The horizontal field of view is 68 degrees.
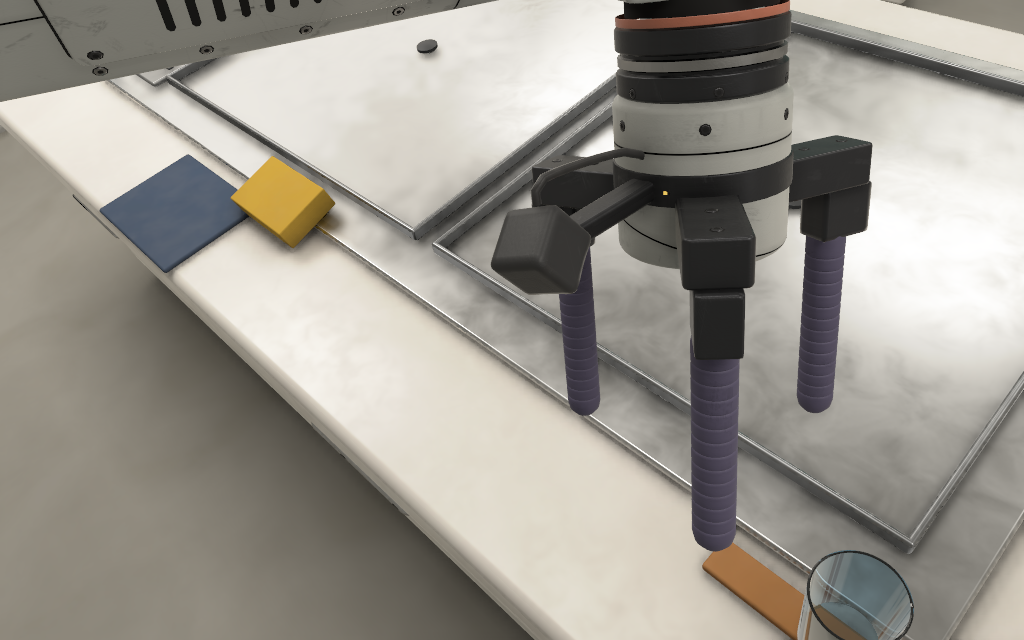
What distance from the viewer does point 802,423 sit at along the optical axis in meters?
0.719

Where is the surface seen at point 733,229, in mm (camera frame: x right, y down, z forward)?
(71, -29, 243)

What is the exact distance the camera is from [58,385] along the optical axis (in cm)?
220.7

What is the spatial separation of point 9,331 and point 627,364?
92.43 inches

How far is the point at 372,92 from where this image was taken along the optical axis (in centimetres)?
122.5

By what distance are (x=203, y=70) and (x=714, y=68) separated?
132.1cm

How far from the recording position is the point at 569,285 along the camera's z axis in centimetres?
25.9

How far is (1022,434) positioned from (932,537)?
5.44 inches

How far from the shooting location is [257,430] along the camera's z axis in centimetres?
198.0

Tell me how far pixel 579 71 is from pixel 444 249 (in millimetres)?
419

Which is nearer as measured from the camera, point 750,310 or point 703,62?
point 703,62

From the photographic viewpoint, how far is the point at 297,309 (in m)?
0.949

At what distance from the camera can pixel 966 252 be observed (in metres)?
0.818

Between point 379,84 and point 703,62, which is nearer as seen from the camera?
point 703,62

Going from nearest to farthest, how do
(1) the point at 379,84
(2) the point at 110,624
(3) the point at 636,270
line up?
1. (3) the point at 636,270
2. (1) the point at 379,84
3. (2) the point at 110,624

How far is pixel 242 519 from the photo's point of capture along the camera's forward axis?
1.815 metres

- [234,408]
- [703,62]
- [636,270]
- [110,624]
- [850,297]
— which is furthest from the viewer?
[234,408]

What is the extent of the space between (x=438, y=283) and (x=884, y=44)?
702 millimetres

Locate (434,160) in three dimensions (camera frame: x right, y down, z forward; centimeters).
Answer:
(-11.0, -22.6, 108.1)

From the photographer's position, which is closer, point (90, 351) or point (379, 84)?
point (379, 84)

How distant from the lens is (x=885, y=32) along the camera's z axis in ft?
3.674

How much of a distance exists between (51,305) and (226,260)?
178.4 centimetres

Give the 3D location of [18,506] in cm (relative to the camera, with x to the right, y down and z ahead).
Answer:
(-126.2, 47.7, 195.0)
